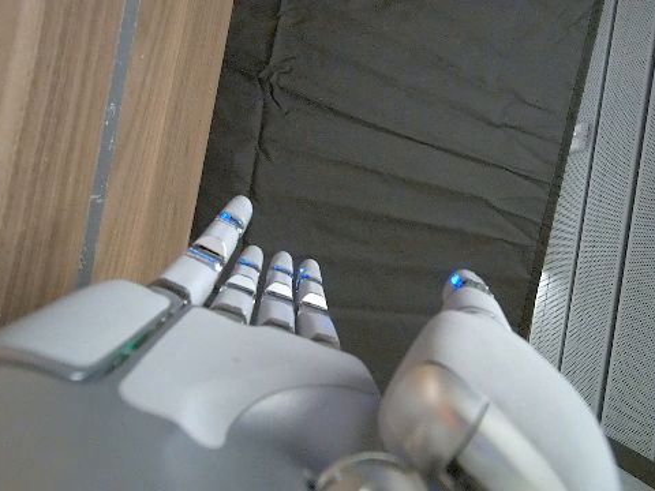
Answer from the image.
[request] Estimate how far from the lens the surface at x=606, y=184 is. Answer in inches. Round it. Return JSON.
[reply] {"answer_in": 53}
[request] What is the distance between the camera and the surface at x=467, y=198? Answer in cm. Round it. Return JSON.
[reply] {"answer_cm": 74}
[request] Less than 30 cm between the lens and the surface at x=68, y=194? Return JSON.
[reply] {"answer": true}
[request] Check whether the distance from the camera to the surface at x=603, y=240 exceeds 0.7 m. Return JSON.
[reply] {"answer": true}
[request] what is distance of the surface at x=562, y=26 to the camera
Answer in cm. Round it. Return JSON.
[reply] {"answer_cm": 77}
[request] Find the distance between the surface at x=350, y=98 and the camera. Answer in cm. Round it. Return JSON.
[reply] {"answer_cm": 65}
